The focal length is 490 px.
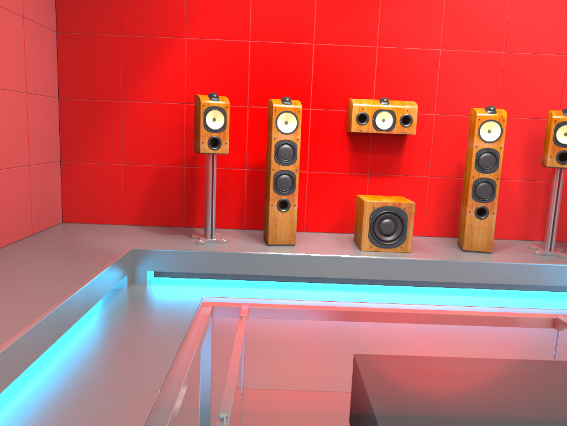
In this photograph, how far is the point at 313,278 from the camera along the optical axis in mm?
3531

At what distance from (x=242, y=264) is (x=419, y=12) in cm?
237

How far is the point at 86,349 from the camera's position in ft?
7.67

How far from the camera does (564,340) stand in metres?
0.91

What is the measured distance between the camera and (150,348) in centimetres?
238

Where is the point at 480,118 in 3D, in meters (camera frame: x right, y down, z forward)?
(1.38, -0.66, 3.44)

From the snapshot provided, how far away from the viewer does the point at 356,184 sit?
402cm

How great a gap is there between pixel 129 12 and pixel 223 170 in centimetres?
141

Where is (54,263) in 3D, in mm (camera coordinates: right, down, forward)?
(-1334, 292, 2861)

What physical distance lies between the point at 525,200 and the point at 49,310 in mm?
3621

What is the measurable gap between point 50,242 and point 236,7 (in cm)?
221

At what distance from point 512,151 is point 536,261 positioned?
104cm

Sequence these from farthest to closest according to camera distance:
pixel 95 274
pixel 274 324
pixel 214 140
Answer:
pixel 214 140 > pixel 95 274 > pixel 274 324

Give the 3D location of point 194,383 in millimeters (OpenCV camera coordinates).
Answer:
(-129, 244, 706)

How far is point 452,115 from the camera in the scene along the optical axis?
3942mm

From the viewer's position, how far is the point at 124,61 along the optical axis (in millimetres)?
3847

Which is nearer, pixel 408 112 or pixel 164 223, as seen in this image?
pixel 408 112

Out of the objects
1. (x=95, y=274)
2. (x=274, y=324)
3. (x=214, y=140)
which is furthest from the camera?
(x=214, y=140)

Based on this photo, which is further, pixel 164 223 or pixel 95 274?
pixel 164 223

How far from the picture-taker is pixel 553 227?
142 inches

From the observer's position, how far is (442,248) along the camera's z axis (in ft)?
12.0

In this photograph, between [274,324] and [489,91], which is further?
[489,91]

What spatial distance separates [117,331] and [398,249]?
6.40 feet
